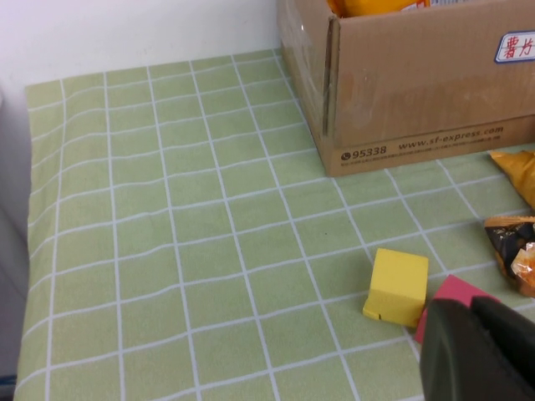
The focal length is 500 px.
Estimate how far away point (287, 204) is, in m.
0.456
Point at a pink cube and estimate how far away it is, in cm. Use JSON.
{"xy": [454, 288], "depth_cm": 34.4}
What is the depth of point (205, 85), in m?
0.589
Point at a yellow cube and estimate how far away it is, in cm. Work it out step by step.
Location: (396, 296)
Edges: (390, 320), (405, 253)
Size in the image = √((405 - 390)² + (320 - 253)²) = 69 px
Physical size ≈ 5.0 cm
Distance = focal length · physical size / size in the image = 500 · 5.0 / 69 = 36.2 cm
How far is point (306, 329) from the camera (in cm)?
37.1
